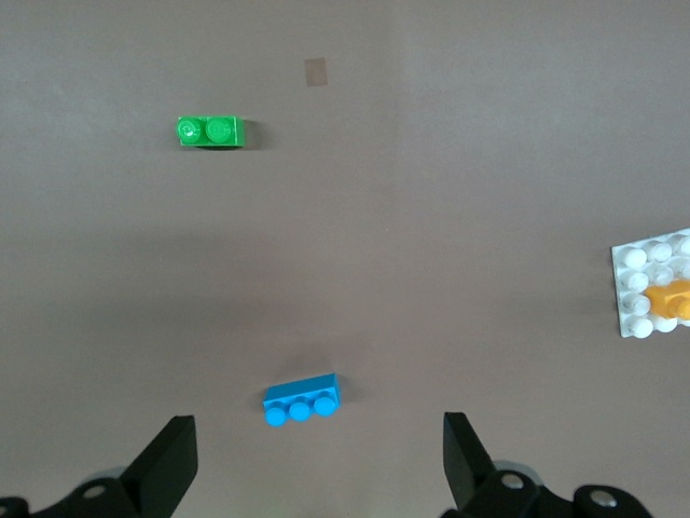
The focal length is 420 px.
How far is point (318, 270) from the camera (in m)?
0.53
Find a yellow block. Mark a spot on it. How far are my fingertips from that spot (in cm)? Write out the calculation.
Where the fingertips would meet: pixel (322, 421), depth ≈ 16.4 cm
Yellow block: pixel (668, 298), depth ≈ 50.9 cm
Forward = object depth − fingertip depth = 50.9 − 16.4 = 34.5 cm
Right of the fingertips ≈ 40.5 cm
Down from the fingertips ≈ -2.0 cm
Total distance = √(forward² + right² + down²) = √(34.5² + 40.5² + (-2.0)²) = 53.2 cm
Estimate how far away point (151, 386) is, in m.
0.56
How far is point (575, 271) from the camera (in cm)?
54.0
